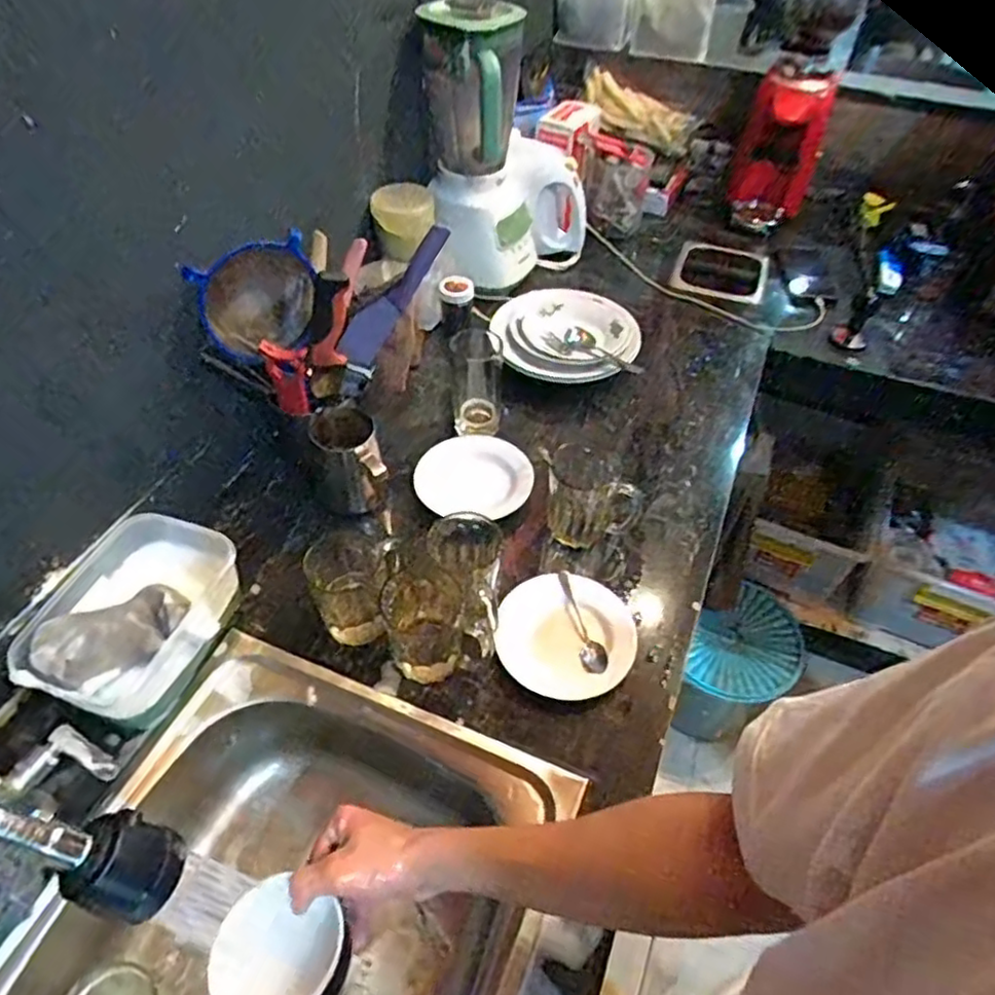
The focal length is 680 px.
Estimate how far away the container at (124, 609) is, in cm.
68.3
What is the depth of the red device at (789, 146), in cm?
132.6
